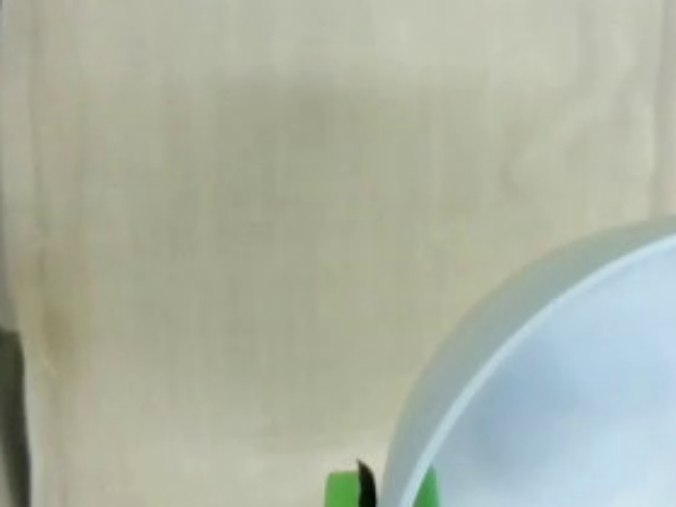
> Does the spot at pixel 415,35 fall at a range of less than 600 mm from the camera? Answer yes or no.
Yes.
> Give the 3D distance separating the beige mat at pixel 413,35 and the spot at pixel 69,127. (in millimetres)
Around 100 mm.
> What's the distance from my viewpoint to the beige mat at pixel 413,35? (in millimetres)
Around 245 mm.
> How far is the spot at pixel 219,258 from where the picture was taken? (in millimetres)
Around 253 mm.
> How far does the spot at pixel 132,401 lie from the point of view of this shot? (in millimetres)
Around 261 mm.
